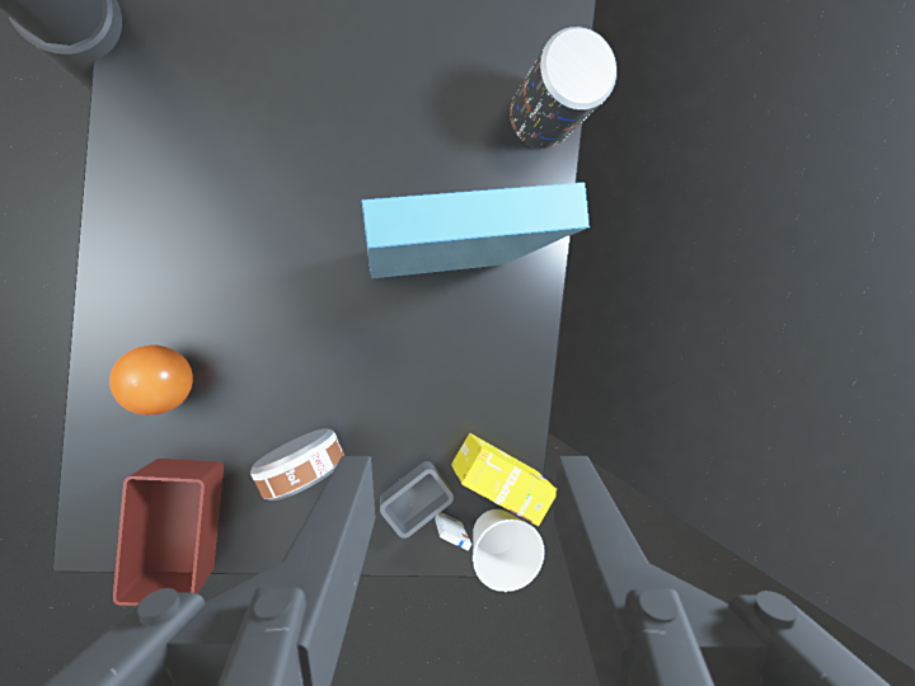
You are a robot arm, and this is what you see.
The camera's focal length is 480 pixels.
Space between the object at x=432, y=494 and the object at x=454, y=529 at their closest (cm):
0.8
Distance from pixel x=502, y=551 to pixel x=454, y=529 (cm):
8.4
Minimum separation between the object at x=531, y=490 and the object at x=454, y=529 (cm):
5.2
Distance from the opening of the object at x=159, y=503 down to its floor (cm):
5.5
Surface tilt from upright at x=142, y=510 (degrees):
0
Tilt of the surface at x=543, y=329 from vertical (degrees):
90
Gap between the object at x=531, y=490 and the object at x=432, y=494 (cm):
1.7
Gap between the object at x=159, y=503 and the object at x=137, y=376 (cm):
5.2
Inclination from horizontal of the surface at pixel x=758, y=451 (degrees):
90
